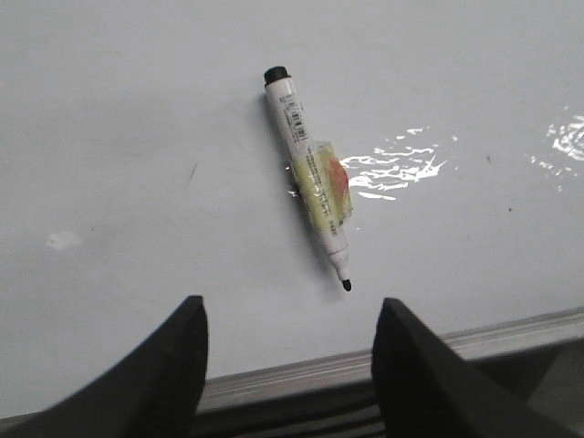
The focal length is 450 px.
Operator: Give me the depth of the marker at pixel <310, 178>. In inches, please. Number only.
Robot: 9.5
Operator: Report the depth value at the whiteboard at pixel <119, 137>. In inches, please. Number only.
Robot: 10.2
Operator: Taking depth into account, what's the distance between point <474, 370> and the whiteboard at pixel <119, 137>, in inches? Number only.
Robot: 9.1
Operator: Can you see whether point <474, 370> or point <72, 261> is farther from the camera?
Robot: point <72, 261>
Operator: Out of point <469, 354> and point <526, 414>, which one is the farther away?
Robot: point <469, 354>
